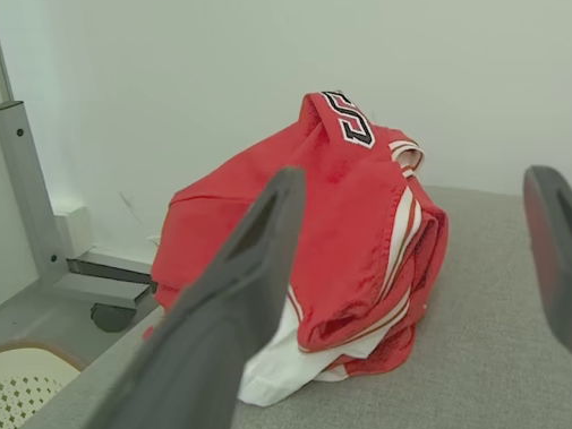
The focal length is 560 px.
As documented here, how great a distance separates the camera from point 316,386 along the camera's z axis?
333mm

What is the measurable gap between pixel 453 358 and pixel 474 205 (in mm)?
217

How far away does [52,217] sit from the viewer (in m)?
1.08

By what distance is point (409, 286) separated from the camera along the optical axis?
1.032 feet

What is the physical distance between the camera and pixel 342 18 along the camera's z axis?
70.5 centimetres

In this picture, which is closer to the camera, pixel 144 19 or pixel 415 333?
pixel 415 333

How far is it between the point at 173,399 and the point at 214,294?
1.7 centimetres

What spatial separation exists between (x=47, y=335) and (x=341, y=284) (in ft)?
3.06

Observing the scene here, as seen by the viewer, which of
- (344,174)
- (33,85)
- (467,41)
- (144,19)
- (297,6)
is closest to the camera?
(344,174)

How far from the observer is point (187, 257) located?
0.38m

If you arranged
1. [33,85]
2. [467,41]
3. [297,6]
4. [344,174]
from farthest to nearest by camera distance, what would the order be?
[33,85]
[297,6]
[467,41]
[344,174]

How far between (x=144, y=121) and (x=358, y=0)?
1.391ft

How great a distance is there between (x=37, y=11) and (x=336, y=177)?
0.82 metres

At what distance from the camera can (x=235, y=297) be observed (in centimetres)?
8.4

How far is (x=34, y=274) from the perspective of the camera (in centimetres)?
107.9

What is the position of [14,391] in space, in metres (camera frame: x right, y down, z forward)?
(-0.355, 0.235, 0.834)

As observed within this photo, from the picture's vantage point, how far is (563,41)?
0.58 meters

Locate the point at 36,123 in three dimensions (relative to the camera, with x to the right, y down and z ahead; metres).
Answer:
(-0.415, -0.157, 1.025)

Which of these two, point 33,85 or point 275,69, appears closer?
point 275,69

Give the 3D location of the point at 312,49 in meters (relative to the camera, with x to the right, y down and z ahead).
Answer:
(0.036, -0.226, 0.744)

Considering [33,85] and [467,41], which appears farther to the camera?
[33,85]

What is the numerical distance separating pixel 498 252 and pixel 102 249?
0.85 metres

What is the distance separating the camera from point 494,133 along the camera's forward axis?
661 millimetres
